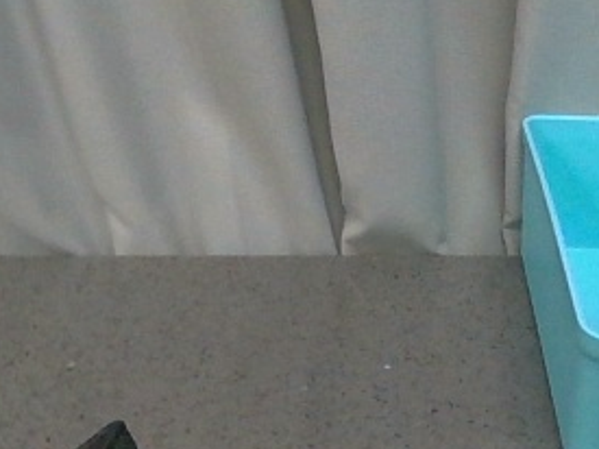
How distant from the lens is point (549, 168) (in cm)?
58.3

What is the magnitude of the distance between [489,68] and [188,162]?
21.1 cm

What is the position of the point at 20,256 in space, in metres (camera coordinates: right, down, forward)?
(-0.196, 0.024, 0.649)

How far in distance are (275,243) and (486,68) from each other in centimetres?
19.1

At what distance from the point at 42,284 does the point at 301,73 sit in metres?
0.23

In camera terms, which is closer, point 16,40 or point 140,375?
point 140,375

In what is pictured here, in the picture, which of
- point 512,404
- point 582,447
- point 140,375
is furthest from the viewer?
point 140,375

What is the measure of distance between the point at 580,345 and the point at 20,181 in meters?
0.40

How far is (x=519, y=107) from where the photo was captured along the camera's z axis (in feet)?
1.84

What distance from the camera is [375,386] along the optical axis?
503 mm

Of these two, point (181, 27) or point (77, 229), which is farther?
point (77, 229)

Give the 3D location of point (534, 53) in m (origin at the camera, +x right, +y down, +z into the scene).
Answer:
(0.147, -0.107, 0.537)

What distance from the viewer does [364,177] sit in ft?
1.89

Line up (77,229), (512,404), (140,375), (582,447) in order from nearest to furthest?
(582,447) < (512,404) < (140,375) < (77,229)

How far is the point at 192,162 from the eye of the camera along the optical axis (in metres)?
0.61

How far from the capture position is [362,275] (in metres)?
0.60

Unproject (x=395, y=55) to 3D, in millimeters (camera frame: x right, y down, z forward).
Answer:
(59, -102, 532)

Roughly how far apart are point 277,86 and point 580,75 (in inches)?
7.59

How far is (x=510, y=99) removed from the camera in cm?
56.0

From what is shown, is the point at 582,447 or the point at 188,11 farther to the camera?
the point at 188,11

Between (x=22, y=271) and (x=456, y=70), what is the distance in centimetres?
32.8

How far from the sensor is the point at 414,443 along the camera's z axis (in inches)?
18.10

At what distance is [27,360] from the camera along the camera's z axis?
21.40 inches
